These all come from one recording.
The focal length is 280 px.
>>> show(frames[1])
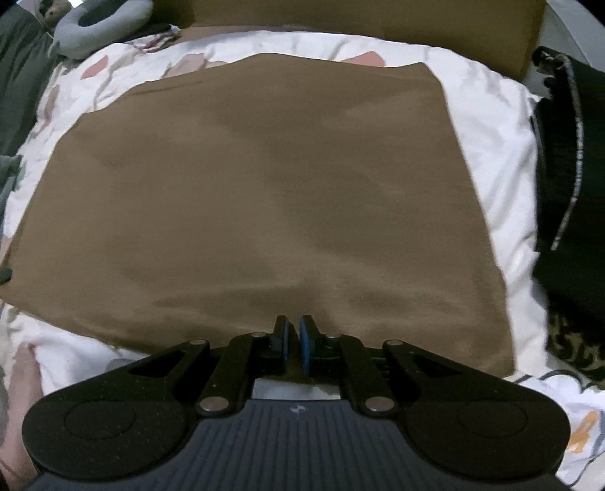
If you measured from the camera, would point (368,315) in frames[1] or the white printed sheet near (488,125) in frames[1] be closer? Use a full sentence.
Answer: Point (368,315) in frames[1] and the white printed sheet near (488,125) in frames[1] differ in depth, and the closer of them is point (368,315) in frames[1].
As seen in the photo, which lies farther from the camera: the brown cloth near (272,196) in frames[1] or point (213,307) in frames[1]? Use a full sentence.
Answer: Comparing point (213,307) in frames[1] and the brown cloth near (272,196) in frames[1], the more distant object is the brown cloth near (272,196) in frames[1].
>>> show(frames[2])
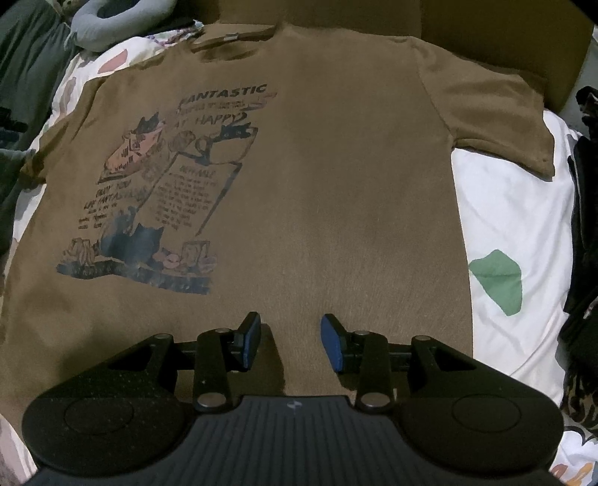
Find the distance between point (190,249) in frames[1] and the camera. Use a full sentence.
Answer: Point (190,249) in frames[1] lies at roughly 7.8 in from the camera.
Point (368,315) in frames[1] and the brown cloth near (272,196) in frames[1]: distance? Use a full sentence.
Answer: Taking depth into account, point (368,315) in frames[1] and the brown cloth near (272,196) in frames[1] are 4.5 in apart.
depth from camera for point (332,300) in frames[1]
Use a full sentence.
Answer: Measured from the camera, point (332,300) in frames[1] is 6.4 in away.
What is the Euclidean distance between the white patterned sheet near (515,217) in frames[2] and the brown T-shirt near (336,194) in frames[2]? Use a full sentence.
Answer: Measured in 3D, the distance from the white patterned sheet near (515,217) in frames[2] to the brown T-shirt near (336,194) in frames[2] is 6.0 in.
